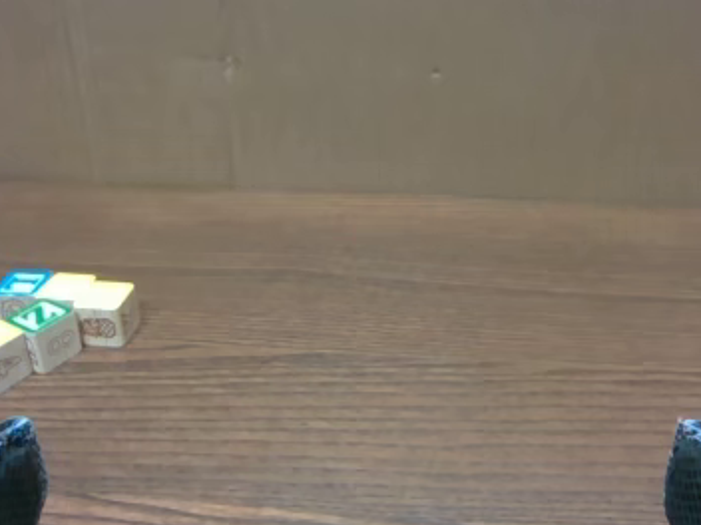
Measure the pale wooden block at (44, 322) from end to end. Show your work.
True size ≈ 4.1 cm
Edges: (34, 302), (64, 360)
Size in the image = √((64 − 34)² + (360 − 302)²) = 65 px
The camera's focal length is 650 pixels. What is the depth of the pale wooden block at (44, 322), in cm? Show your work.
Depth = focal length × true size / size in the image = 650 × 4.1 / 65 = 41.0 cm
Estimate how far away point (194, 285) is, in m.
0.483
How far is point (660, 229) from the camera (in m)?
0.564
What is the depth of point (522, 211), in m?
0.599
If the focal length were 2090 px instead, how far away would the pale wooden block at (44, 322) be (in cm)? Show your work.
Depth = focal length × true size / size in the image = 2090 × 4.1 / 65 = 131.8 cm
